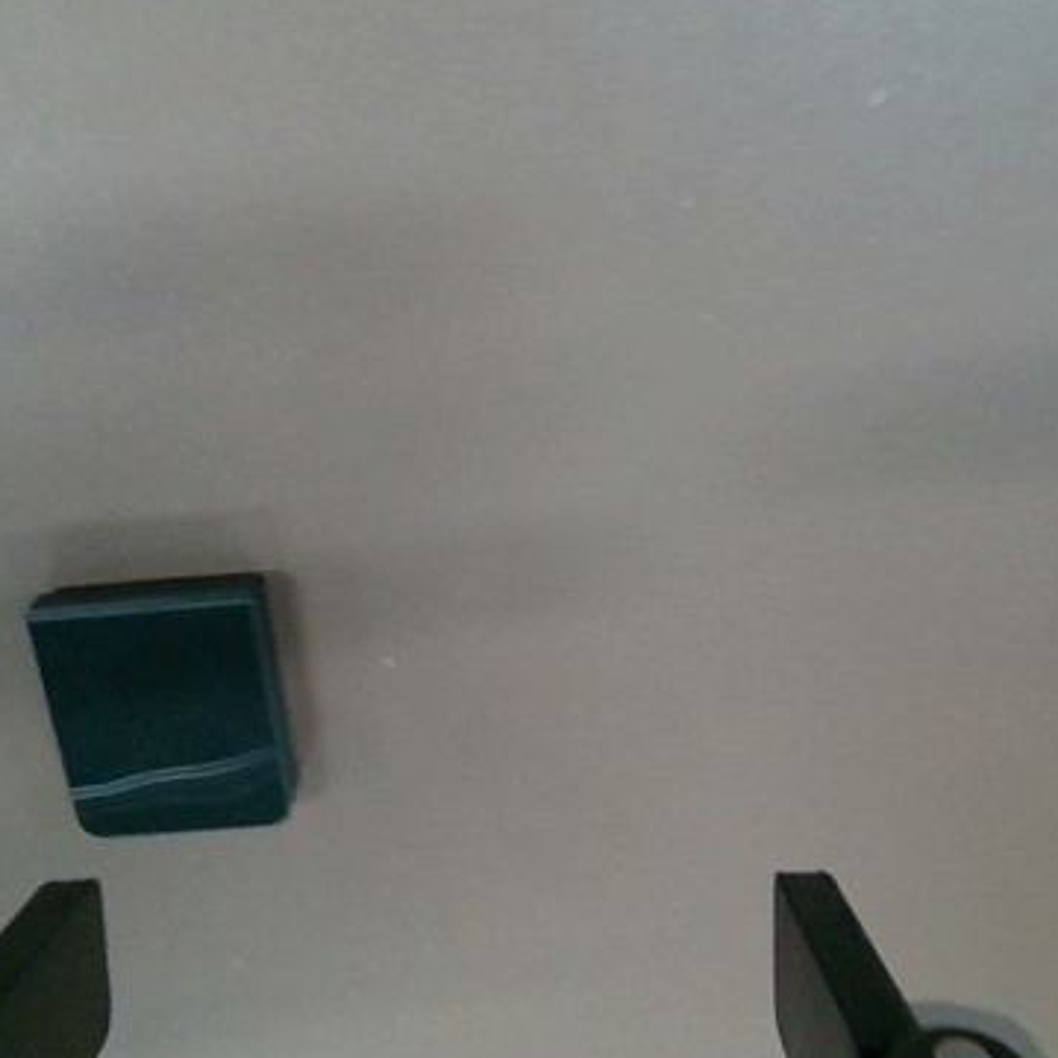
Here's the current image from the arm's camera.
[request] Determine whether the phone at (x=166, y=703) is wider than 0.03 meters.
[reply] Yes
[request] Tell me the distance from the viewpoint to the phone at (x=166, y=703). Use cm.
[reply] 35.2 centimeters
